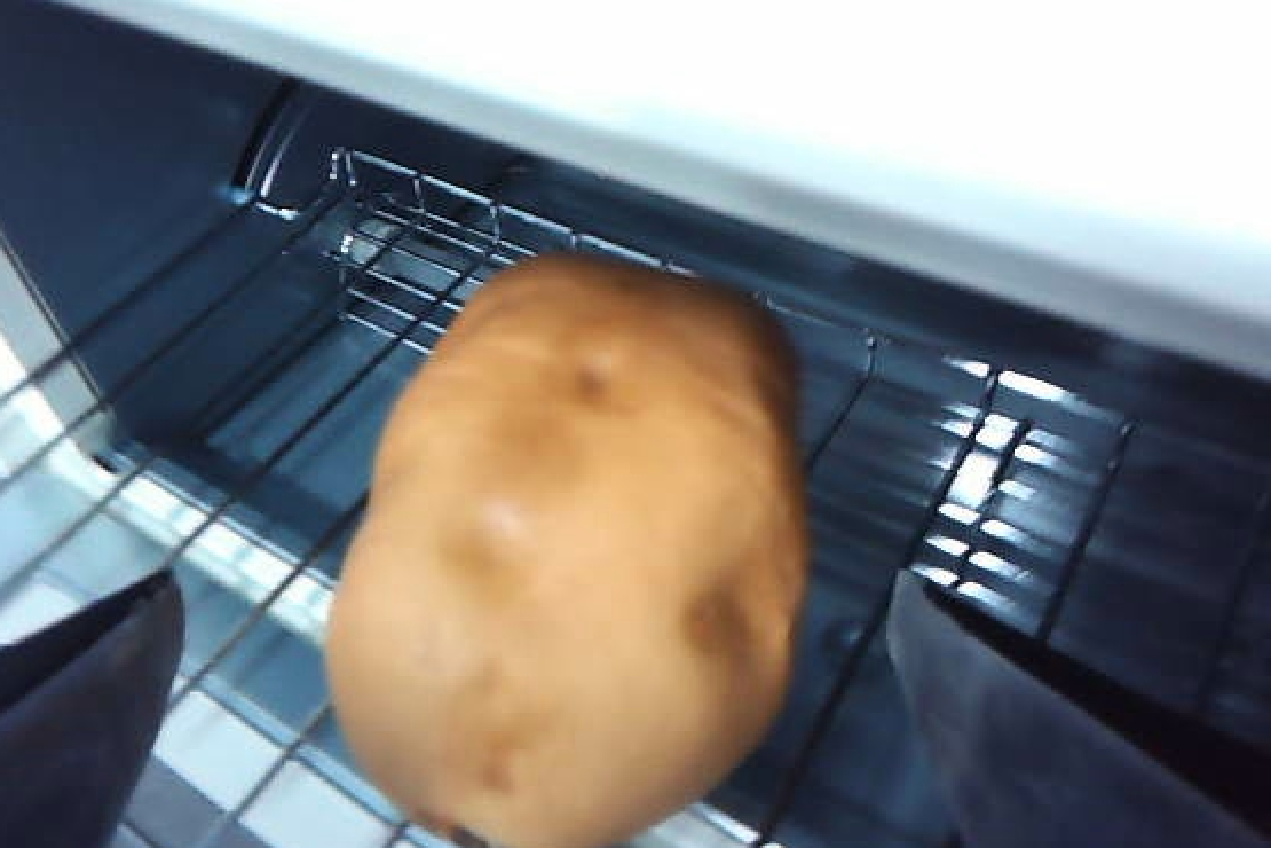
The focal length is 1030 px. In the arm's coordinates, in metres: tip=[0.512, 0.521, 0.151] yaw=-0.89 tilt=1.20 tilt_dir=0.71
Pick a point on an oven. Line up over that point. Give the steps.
Oven: pixel (839, 58)
Where the gripper would land: (555, 596)
Gap right in the image ≈ 0.024 m
Gap up in the image ≈ -0.010 m (measured in the arm's xy plane; from this camera angle, the point appears above the landing spot)
Image right, in the arm's axes = (cos(yaw), sin(yaw)) = (cos(-0.89), sin(-0.89)) = (0.629, -0.777)
Image up, in the arm's axes = (-sin(yaw), cos(yaw)) = (0.777, 0.629)
Move = gap right × image right + gap up × image up = 0.024 × (0.629, -0.777) + (-0.010) × (0.777, 0.629) = (0.007, -0.025) m
Target = tip + move = (0.512, 0.521) + (0.007, -0.025) = (0.519, 0.496) m
Length of the move = √(0.007² + (-0.025)²) = 0.026 m
Lined up before the move (within 0.02 m)? 0.026 ≥ 0.02, so no
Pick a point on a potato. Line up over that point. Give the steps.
Potato: pixel (573, 548)
Where the gripper would land: (555, 596)
Gap right in the image ≈ 0.003 m
Gap up in the image ≈ -0.005 m (measured in the arm's xy plane; from this camera angle, the point appears above the landing spot)
Image right, in the arm's axes = (cos(yaw), sin(yaw)) = (cos(-0.89), sin(-0.89)) = (0.629, -0.777)
Image up, in the arm's axes = (-sin(yaw), cos(yaw)) = (0.777, 0.629)
Move = gap right × image right + gap up × image up = 0.003 × (0.629, -0.777) + (-0.005) × (0.777, 0.629) = (-0.002, -0.005) m
Target = tip + move = (0.512, 0.521) + (-0.002, -0.005) = (0.510, 0.516) m
Length of the move = √((-0.002)² + (-0.005)²) = 0.005 m
Lined up before the move (within 0.02 m)? 0.005 < 0.02, so yes
